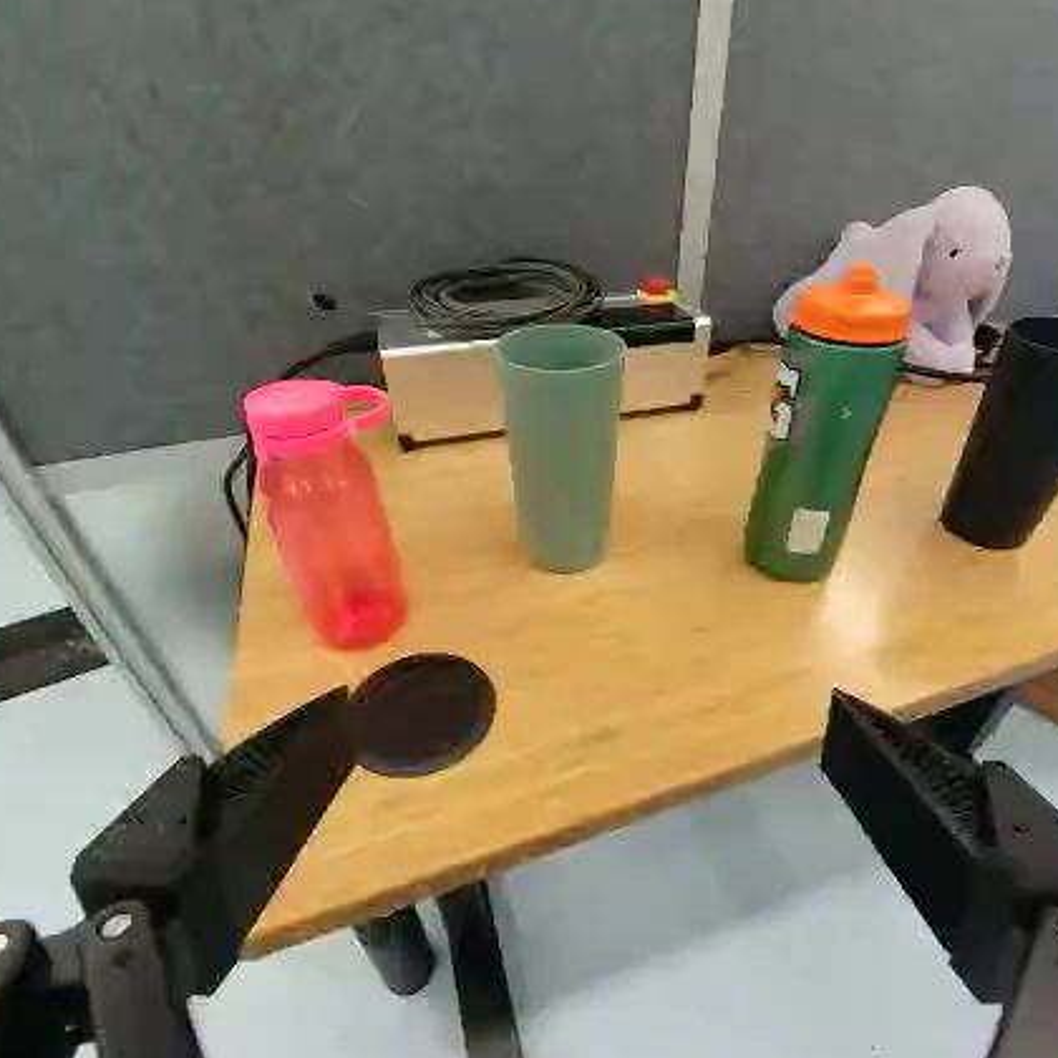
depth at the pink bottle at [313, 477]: 0.34 m.
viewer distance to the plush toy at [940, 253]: 0.70 m.
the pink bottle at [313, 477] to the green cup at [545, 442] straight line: 0.15 m.
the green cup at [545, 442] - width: 0.07 m.
